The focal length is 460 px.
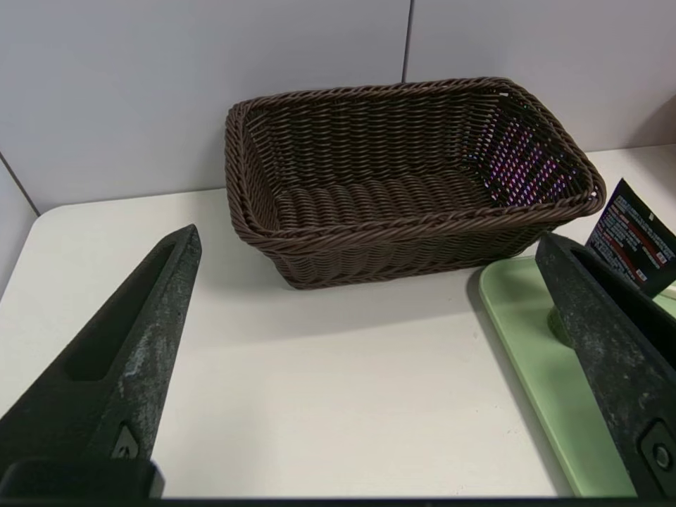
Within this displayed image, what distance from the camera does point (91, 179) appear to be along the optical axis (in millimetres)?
479

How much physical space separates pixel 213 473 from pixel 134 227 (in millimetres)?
274

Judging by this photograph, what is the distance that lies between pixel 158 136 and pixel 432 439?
0.377 metres

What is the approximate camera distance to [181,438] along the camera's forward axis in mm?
320

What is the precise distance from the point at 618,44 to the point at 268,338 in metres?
0.454

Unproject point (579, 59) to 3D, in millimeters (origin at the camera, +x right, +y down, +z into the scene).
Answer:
(249, -200, 469)

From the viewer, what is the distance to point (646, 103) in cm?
52.4

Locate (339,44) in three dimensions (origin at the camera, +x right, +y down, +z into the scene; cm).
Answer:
(0.1, -19.3, 41.8)

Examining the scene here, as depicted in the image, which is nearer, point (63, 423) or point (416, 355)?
point (63, 423)

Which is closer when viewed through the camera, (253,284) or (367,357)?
(367,357)

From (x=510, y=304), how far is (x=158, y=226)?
13.96 inches

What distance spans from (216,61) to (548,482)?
426 mm

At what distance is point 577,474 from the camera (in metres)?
0.299

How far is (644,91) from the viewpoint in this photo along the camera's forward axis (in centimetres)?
51.1

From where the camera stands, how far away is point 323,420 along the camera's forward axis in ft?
1.079

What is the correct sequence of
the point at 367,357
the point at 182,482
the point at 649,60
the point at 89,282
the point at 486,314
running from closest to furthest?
the point at 182,482
the point at 367,357
the point at 486,314
the point at 89,282
the point at 649,60

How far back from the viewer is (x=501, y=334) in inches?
14.47

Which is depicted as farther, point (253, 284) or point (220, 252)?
point (220, 252)

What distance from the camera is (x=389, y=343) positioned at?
0.373 meters

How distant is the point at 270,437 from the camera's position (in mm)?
320

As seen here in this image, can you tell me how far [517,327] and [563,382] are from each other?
54 millimetres

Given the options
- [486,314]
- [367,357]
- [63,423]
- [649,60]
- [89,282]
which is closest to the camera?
[63,423]

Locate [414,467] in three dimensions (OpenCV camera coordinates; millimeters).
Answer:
(52, 145, 306)
